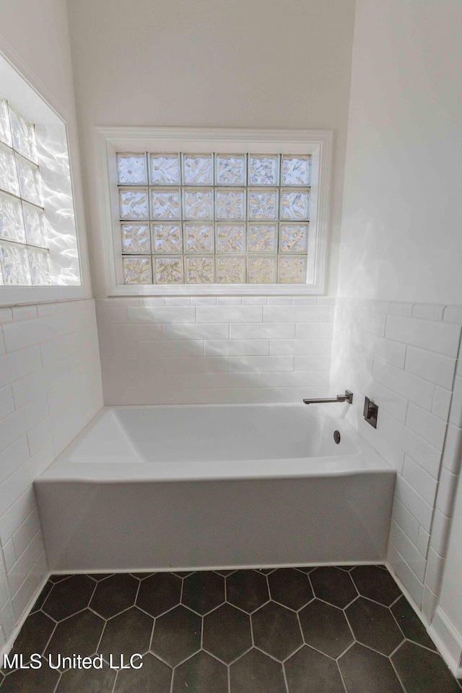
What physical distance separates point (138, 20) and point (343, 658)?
2.76 meters

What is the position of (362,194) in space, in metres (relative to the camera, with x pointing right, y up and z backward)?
(0.65, 0.75, -1.45)

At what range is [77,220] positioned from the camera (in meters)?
1.55

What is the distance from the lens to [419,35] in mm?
1027

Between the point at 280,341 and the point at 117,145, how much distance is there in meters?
1.44

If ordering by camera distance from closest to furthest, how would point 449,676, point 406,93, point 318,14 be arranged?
point 449,676 < point 406,93 < point 318,14

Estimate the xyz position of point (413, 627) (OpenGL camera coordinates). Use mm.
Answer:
(622, -955, -1007)

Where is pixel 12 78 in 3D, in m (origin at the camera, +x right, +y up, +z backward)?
(-0.83, 1.02, -1.12)

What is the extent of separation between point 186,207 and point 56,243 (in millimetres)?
755

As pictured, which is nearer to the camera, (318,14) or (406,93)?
(406,93)

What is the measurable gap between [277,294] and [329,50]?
1269 millimetres

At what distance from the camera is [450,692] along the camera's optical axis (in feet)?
2.78

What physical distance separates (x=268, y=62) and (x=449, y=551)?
2255 millimetres

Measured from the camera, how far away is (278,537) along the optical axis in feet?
3.90

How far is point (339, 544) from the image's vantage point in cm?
121

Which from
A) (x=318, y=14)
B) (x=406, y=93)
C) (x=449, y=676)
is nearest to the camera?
(x=449, y=676)

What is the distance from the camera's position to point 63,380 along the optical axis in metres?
1.36

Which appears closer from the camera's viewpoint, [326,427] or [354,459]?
[354,459]

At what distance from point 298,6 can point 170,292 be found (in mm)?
1576

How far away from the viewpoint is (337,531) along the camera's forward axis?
3.93ft

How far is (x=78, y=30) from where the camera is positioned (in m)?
1.47

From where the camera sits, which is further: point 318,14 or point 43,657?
point 318,14

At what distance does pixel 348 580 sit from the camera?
1171mm
